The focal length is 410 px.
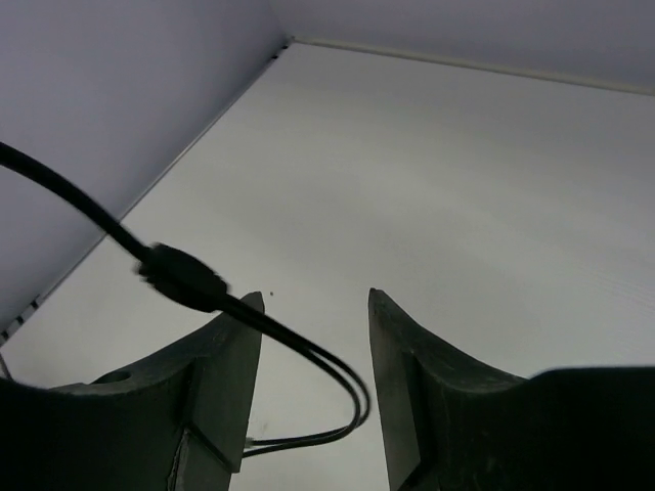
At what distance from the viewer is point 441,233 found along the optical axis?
423mm

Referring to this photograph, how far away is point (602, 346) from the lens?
31.7 centimetres

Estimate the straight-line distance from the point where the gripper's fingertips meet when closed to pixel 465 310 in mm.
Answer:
260

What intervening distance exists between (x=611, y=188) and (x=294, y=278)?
33.2 cm

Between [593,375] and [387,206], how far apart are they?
44.0cm

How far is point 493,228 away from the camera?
40.5 cm

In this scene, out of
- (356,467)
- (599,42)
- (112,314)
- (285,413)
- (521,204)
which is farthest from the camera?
(112,314)

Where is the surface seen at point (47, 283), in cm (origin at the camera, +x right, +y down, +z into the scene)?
(-46.0, 5.8, 65.3)

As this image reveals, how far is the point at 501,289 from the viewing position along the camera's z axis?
1.212 ft

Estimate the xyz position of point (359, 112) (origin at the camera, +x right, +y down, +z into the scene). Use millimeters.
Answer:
(43, -194, 574)

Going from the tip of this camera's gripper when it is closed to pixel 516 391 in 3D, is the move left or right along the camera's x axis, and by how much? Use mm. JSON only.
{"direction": "right", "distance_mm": 24}

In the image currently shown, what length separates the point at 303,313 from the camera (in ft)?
1.41

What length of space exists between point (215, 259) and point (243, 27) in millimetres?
457

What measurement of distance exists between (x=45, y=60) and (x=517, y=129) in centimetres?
62.3

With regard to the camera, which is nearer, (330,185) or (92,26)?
(330,185)

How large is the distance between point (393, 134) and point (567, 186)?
0.712 ft

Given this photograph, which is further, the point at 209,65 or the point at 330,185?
the point at 209,65

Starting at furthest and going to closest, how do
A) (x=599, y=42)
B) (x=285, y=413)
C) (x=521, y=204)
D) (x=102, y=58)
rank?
(x=102, y=58)
(x=599, y=42)
(x=521, y=204)
(x=285, y=413)

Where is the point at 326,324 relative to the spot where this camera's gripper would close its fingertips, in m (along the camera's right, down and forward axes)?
(0.003, 0.059, 0.265)

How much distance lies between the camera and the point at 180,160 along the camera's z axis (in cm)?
67.0

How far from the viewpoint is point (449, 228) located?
423mm

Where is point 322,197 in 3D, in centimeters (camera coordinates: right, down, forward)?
(-0.8, -6.4, 51.0)

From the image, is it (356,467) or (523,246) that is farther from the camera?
(523,246)

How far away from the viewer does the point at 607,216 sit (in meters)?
0.37

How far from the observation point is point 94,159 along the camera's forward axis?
641 mm

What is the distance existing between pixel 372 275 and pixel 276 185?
0.21m

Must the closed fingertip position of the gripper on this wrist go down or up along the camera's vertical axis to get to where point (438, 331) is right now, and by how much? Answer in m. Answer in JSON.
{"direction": "down", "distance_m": 0.057}
